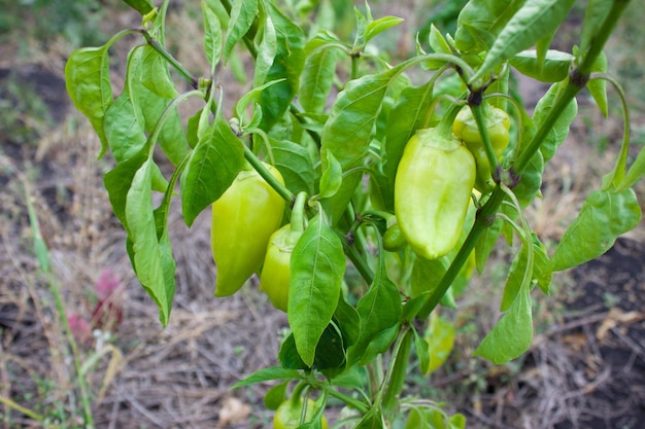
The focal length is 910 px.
Before I go further, how long is the ripening pepper at pixel (243,227)?
Options: 172 millimetres | 299 millimetres | 99 millimetres | 57 millimetres
99 millimetres
The plant stem at pixel (169,58) width?
5 millimetres
longest dimension the drooping leaf at pixel (147,241)
Options: 157 millimetres | 104 millimetres
104 millimetres
Can you tell how far the green stem at pixel (484,135) is from the camera?
Options: 295 millimetres | 609 millimetres | 143 millimetres
609 millimetres
